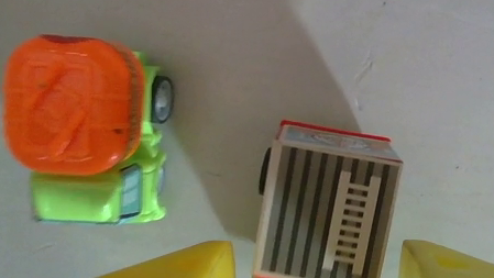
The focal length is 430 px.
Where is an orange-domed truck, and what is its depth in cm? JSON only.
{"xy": [86, 98], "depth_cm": 8.6}
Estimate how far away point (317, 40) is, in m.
0.119
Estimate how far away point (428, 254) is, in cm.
8.2
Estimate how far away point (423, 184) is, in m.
0.121
